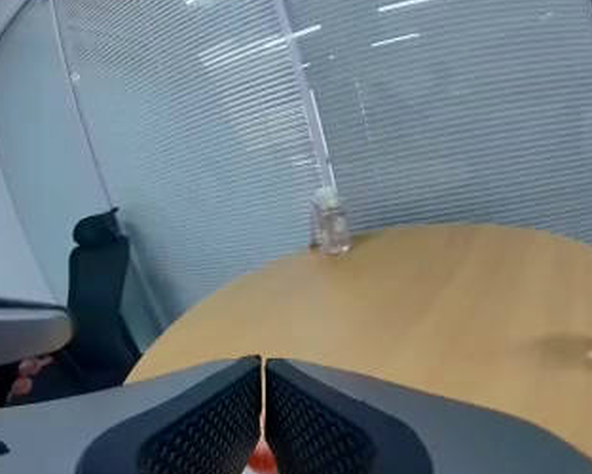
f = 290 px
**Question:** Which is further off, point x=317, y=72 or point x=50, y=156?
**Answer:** point x=50, y=156

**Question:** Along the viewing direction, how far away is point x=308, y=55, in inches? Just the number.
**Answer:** 32.5

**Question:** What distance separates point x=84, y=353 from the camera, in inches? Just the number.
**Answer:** 37.9

